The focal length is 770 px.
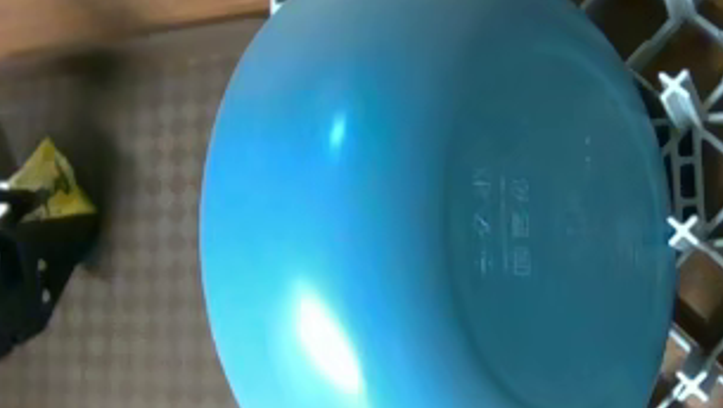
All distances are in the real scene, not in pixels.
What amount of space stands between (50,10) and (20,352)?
22.9 centimetres

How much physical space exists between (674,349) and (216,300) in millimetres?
224

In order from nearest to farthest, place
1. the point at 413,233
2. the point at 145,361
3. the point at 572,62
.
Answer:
the point at 413,233 < the point at 572,62 < the point at 145,361

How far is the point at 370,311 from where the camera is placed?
191mm

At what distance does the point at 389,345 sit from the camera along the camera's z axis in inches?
7.54

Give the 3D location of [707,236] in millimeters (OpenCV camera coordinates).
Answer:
(153, 14, 325)

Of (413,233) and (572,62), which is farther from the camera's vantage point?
(572,62)

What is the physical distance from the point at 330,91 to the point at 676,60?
0.211 meters

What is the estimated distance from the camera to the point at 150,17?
0.502 metres

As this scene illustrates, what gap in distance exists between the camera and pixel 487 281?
0.682 feet

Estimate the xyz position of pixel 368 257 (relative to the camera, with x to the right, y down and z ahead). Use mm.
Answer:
(2, 13, 190)

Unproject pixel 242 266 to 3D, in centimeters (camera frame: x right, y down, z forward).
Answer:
(-2.9, 1.6, 20.0)

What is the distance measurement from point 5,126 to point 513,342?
1.476 feet

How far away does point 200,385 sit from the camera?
17.95 inches

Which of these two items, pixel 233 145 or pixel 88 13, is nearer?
pixel 233 145

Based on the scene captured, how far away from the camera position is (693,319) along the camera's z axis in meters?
0.332

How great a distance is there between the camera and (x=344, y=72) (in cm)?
20.3

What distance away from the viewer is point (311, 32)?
21.5 cm

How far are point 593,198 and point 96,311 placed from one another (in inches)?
13.95

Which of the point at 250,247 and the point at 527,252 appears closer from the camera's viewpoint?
the point at 250,247

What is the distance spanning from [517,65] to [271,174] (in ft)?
0.269

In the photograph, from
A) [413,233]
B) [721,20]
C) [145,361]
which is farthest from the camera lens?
[145,361]

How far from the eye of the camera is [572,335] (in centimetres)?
23.2
